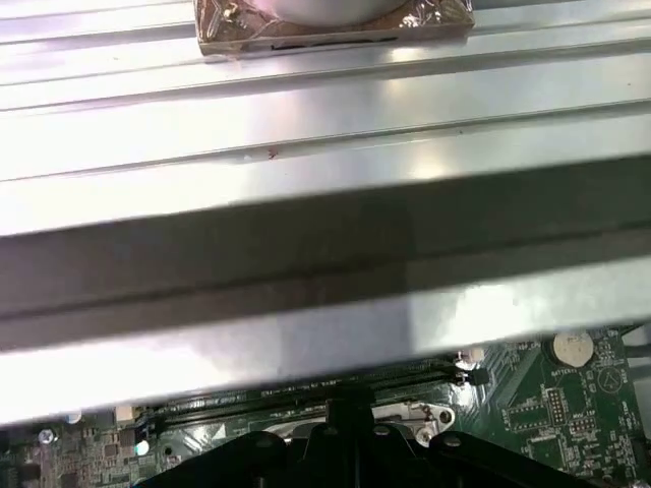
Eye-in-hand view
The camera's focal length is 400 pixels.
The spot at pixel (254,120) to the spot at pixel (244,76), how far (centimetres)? 2.7 cm
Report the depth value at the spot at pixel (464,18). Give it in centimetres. 23.3 cm
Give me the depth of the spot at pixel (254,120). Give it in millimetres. 224 mm
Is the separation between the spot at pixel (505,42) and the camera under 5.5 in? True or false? false
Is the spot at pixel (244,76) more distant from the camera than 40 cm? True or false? false
